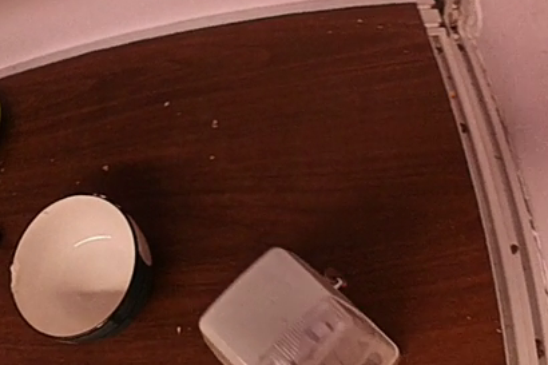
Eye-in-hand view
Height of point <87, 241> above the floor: 0.031 meters
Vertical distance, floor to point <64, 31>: 0.016 meters
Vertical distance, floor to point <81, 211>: 0.055 meters
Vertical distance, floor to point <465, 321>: 0.000 meters
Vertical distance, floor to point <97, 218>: 0.047 meters
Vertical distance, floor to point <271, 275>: 0.198 meters
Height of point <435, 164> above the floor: 0.000 meters
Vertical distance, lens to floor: 0.340 meters
